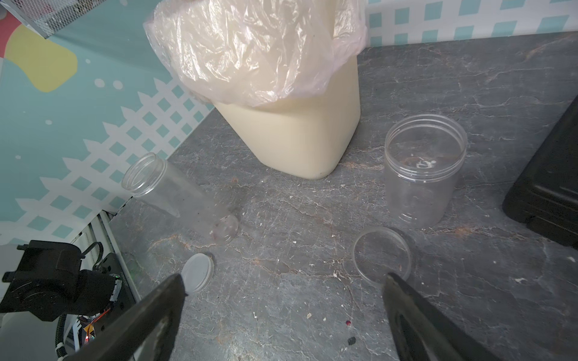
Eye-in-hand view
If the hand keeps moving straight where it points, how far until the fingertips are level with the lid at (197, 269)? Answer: 0.169 m
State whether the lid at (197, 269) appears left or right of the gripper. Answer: left
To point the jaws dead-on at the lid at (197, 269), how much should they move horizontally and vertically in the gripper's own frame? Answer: 0.145 m left, 0.191 m down
